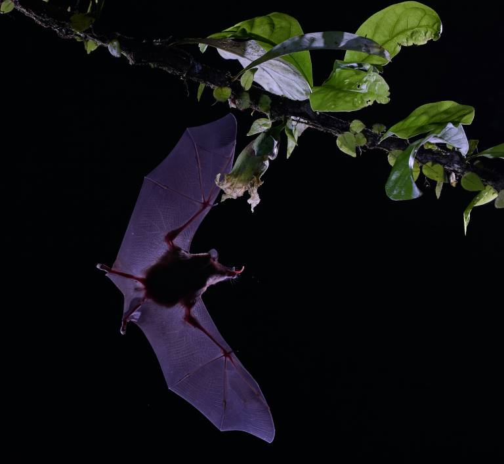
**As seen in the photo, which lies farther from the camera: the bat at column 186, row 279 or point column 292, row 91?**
The bat at column 186, row 279

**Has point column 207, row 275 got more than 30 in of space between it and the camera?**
No

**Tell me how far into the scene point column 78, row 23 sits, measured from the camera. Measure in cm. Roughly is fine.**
About 41 cm

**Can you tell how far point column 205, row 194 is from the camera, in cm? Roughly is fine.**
About 51 cm

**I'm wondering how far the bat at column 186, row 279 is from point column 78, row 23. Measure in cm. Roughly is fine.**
About 20 cm

